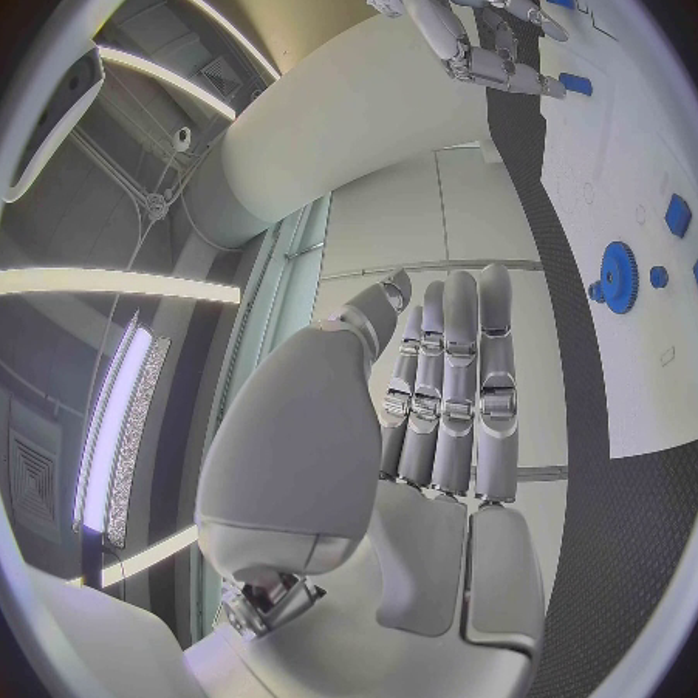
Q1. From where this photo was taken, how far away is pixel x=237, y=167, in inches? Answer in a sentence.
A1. The distance from the camera to pixel x=237, y=167 is 42.3 in.

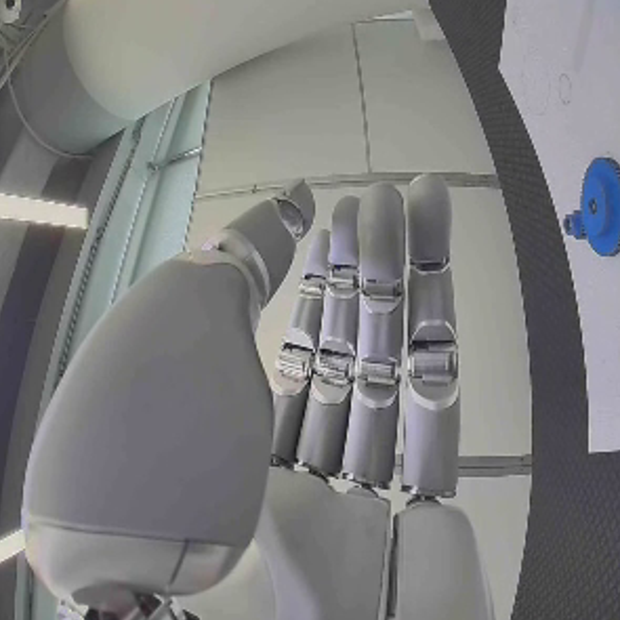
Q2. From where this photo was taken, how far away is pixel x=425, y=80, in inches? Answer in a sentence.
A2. The distance from the camera to pixel x=425, y=80 is 49.8 in.

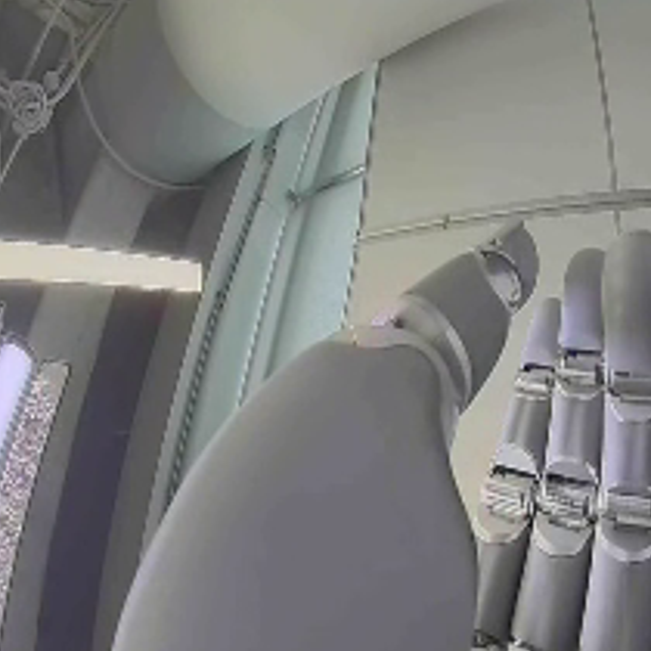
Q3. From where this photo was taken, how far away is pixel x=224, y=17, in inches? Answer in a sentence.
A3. The distance from the camera to pixel x=224, y=17 is 49.3 in.

